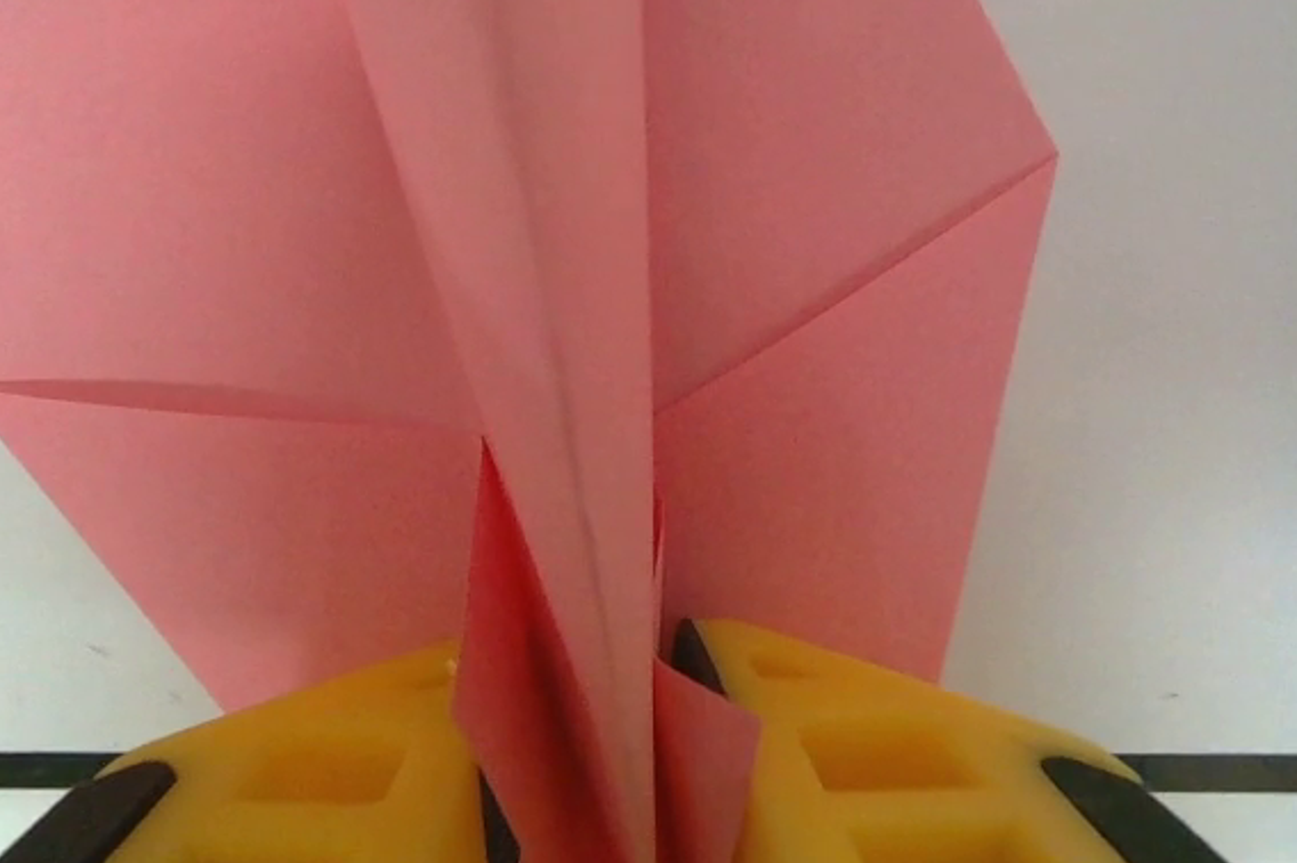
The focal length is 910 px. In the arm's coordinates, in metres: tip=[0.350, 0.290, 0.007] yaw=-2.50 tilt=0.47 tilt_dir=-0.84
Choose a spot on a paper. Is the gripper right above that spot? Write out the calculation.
Paper: pixel (724, 149)
Where the gripper would land: (599, 669)
Gap right in the image ≈ 0.013 m
Gap up in the image ≈ 0.050 m
Image right, in the arm's axes = (cos(yaw), sin(yaw)) = (cos(-2.50), sin(-2.50)) = (-0.801, -0.598)
Image up, in the arm's axes = (-sin(yaw), cos(yaw)) = (0.598, -0.801)
Move = gap right × image right + gap up × image up = 0.013 × (-0.801, -0.598) + 0.050 × (0.598, -0.801) = (0.019, -0.048) m
Goal = tip + move = (0.350, 0.290) + (0.019, -0.048) = (0.369, 0.242) m
Length of the move = √(0.019² + (-0.048)²) = 0.052 m
Lined up (within 0.02 m)? 0.052 ≥ 0.02, so no
